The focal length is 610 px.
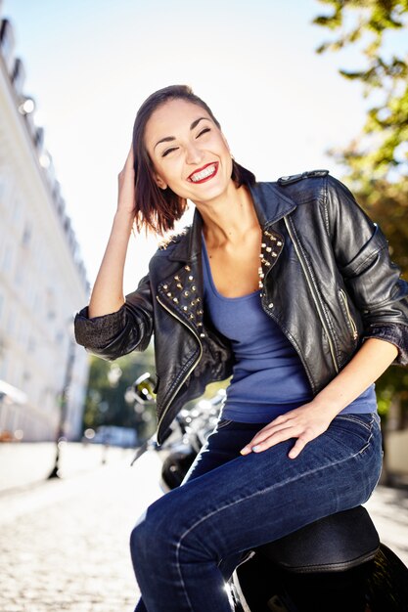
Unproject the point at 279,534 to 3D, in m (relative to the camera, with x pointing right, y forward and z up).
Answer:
(0.19, 1.55, -0.58)

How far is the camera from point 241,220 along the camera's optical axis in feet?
7.77

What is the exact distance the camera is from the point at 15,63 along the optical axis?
34.1m

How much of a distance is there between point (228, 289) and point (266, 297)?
26 cm

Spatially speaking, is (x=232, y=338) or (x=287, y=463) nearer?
(x=287, y=463)

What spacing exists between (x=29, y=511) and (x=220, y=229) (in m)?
8.37

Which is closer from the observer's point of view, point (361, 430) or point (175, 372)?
point (361, 430)

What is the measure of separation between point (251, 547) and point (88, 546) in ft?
18.8

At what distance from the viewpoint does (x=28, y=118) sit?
36.7m

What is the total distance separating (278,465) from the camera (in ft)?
5.21

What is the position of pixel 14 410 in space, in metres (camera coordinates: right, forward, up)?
(-13.78, 44.50, -7.57)

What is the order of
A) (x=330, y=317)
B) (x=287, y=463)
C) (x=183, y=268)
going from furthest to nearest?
(x=183, y=268), (x=330, y=317), (x=287, y=463)

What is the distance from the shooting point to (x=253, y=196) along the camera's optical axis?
2283 mm

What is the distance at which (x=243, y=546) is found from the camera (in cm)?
152

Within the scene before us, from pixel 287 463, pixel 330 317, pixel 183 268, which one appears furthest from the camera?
pixel 183 268

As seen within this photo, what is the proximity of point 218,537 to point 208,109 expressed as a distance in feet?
5.67

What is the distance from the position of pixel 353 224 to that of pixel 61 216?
48472 millimetres

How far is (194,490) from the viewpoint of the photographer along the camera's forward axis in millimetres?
1528

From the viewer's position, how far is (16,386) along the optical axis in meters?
44.0

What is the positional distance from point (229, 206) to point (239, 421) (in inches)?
32.9

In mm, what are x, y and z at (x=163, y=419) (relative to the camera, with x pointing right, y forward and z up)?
(-145, 2213, -412)

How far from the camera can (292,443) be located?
1.67m
